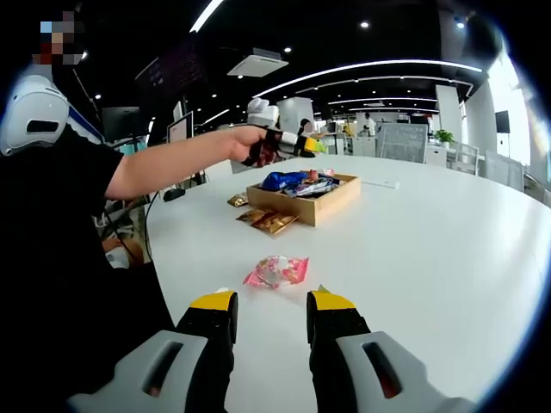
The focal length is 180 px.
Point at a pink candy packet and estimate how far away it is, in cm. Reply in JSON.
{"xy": [274, 271], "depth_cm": 18.5}
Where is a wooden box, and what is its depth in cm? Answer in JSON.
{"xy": [312, 211], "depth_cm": 29.9}
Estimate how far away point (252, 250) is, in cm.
26.4
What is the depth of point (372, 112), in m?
4.880
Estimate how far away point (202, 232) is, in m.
0.341
